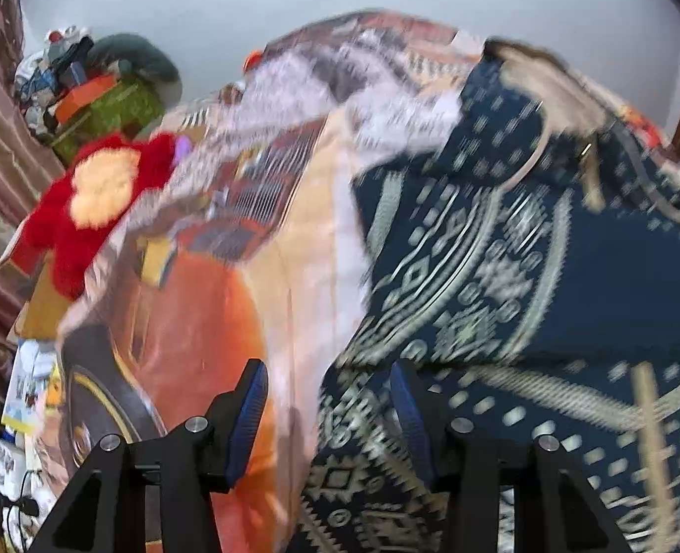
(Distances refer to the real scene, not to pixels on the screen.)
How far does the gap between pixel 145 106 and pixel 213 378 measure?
1.51 m

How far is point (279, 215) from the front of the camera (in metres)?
0.25

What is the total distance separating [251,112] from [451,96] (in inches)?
10.05

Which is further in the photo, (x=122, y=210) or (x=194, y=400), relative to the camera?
(x=122, y=210)

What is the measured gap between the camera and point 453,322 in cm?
18.7

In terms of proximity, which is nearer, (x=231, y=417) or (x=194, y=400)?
(x=231, y=417)

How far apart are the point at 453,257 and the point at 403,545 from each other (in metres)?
0.19

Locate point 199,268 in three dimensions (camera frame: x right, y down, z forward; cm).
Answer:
(-9.7, -0.6, 19.4)

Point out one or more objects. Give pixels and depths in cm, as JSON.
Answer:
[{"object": "red plush toy", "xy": [100, 203], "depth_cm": 29.5}, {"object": "printed bedspread", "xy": [210, 347], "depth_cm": 17.2}]

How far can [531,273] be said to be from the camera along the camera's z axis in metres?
0.19

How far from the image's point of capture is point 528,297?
0.591 ft

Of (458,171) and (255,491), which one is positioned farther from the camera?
(458,171)

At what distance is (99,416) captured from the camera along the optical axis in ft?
0.42

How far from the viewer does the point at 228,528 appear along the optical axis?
0.13 meters

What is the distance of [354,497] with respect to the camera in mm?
143

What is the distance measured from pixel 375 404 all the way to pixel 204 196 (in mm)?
232

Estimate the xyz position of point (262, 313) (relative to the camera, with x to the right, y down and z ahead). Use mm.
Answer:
(-51, 25, 197)

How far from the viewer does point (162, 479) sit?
0.05m
